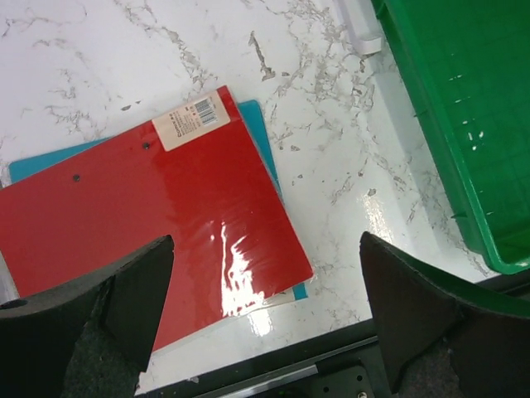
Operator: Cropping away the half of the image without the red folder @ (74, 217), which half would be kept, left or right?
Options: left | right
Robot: left
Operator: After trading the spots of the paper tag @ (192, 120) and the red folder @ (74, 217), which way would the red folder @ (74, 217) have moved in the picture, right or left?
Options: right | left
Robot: right
